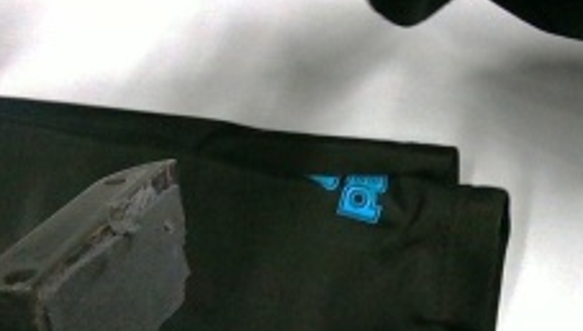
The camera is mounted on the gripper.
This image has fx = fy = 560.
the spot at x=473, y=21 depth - 22.7cm
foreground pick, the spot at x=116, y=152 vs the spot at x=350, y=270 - The spot at x=350, y=270
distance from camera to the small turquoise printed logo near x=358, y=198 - 17.5cm
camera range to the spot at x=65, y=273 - 6.7cm
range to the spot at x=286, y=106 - 20.6cm
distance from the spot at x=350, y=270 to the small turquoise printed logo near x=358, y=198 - 2.4cm
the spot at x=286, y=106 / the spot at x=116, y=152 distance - 5.9cm
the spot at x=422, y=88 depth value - 20.8cm
